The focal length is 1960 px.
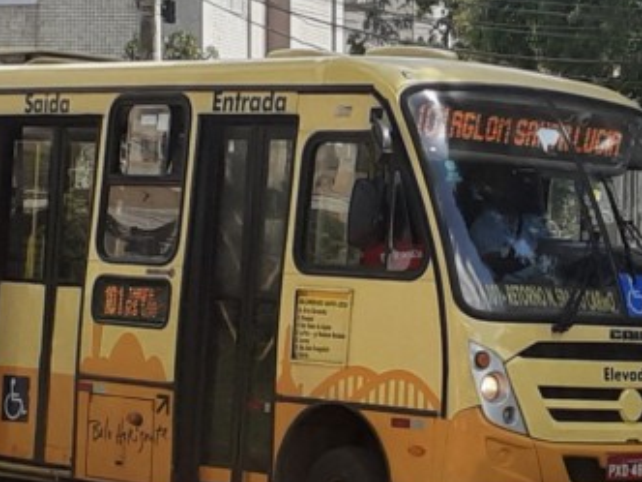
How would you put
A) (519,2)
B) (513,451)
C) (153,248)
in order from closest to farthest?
(513,451) < (153,248) < (519,2)

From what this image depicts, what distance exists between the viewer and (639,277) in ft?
34.5

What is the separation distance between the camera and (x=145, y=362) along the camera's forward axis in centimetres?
1149

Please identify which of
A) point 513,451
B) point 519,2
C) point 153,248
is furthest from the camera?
point 519,2

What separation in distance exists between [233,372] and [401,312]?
141 cm

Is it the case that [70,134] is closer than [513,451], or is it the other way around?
[513,451]

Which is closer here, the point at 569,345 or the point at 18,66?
the point at 569,345

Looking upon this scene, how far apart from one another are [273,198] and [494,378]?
1.92 metres

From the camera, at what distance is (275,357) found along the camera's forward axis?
35.5 feet

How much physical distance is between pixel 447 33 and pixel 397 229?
48416 millimetres

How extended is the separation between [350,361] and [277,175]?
128cm

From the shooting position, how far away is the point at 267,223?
11.0 m

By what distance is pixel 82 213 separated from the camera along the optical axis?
12275mm

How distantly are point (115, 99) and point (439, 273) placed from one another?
10.1 ft

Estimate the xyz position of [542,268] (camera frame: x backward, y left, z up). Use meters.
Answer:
(-10.22, -1.15, -0.14)

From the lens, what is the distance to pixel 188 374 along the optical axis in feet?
37.0

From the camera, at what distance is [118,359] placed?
38.3ft

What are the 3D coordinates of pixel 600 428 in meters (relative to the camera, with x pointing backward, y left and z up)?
(-10.06, -1.43, -0.96)

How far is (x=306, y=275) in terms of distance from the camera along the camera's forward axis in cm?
1068

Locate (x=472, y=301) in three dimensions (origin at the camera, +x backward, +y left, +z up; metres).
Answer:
(-9.86, -0.76, -0.30)

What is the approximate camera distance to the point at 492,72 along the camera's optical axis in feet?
35.6

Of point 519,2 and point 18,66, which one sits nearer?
point 18,66

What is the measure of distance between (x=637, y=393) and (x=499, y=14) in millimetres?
33819
